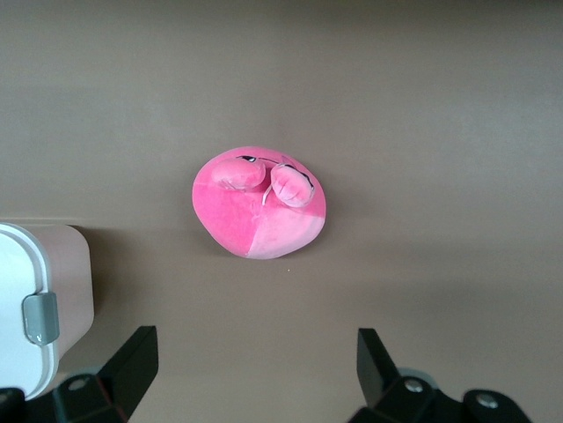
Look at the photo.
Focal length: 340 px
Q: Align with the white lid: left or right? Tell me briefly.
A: left
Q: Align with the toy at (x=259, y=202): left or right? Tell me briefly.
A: left
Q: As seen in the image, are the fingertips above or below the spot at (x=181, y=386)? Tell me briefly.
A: In the image, the fingertips are above the spot at (x=181, y=386).
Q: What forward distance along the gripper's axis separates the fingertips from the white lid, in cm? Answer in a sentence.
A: It's 24.7 cm.
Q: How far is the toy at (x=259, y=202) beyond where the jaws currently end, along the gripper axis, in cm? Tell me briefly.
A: Approximately 25.0 cm.
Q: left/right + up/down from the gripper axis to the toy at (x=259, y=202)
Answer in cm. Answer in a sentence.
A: Move the gripper 1.6 cm left and 4.4 cm up.
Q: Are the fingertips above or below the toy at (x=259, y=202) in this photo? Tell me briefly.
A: The fingertips appear below the toy at (x=259, y=202) in the photo.
